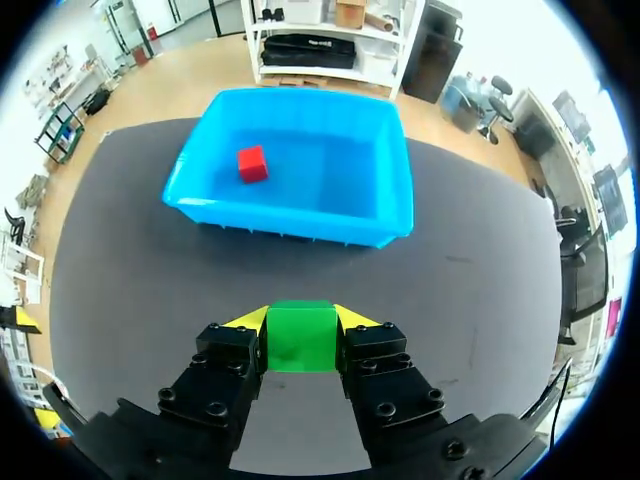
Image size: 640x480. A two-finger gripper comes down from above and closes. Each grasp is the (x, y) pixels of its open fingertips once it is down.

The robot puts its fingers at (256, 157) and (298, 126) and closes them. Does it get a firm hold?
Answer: No

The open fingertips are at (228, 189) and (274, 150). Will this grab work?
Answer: Yes

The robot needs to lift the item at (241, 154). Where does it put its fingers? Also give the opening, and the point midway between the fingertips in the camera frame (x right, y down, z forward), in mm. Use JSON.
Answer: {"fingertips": [[234, 175], [275, 165]], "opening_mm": 52, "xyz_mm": [-66, -77, 246]}

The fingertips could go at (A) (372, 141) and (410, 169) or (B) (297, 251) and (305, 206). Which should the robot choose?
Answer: B

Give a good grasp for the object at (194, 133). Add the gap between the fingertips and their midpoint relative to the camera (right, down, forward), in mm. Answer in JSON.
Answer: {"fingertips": [[251, 245], [283, 202]], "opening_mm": 50, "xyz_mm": [-37, -9, 190]}

